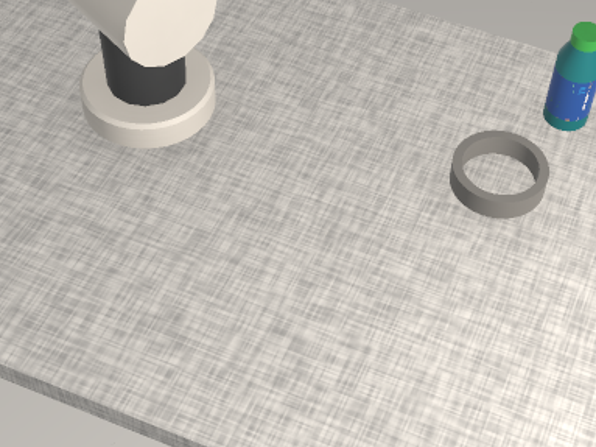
Straight-line distance, the bottle seen at [574, 78] to the spot at pixel [112, 126]: 457 millimeters.
The distance from the camera to the spot at pixel [112, 126] is 1129 millimeters.
The estimated depth of the bottle seen at [574, 78] from the camera is 1118 millimeters.
The spot at pixel [542, 154] has a depth from the camera of 1119 millimeters.
The photo places the spot at pixel [503, 150] at a depth of 1146 millimeters.
Between the spot at pixel [327, 126] and the spot at pixel [542, 35], the lens is nearest to the spot at pixel [327, 126].
Seen from the camera, the spot at pixel [178, 139] lies at a depth of 1145 millimeters.
The spot at pixel [430, 170] is at a depth of 1136 millimeters.
